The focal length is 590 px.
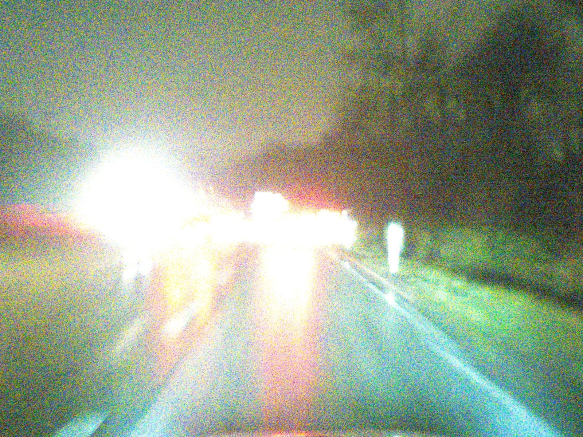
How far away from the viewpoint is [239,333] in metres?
7.67

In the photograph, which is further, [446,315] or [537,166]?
[537,166]

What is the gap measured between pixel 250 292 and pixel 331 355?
16.5 feet

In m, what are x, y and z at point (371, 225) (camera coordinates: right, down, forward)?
(5.63, 0.51, 41.06)

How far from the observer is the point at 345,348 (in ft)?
22.4

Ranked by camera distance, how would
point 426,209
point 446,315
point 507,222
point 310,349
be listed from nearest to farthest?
point 310,349, point 446,315, point 507,222, point 426,209

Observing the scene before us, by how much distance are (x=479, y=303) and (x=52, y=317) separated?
6.61 meters

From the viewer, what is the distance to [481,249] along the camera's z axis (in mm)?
19407

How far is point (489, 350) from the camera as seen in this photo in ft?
22.3

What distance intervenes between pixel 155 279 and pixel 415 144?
76.7ft

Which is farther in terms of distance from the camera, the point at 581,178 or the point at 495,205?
the point at 495,205

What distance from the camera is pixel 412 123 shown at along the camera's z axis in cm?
3414

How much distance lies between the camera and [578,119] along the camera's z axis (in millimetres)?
20094

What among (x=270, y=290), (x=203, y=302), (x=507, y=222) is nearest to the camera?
(x=203, y=302)

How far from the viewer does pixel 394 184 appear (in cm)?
3984

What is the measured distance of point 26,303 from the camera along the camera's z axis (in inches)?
402

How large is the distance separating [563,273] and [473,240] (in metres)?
5.94

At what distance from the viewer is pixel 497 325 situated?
796cm

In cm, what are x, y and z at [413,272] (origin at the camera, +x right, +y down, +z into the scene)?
(303, 129, 1460)

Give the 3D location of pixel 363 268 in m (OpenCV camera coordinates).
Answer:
(2.09, 1.39, 17.03)

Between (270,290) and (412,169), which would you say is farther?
(412,169)

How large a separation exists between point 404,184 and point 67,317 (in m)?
27.5

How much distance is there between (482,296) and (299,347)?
503cm
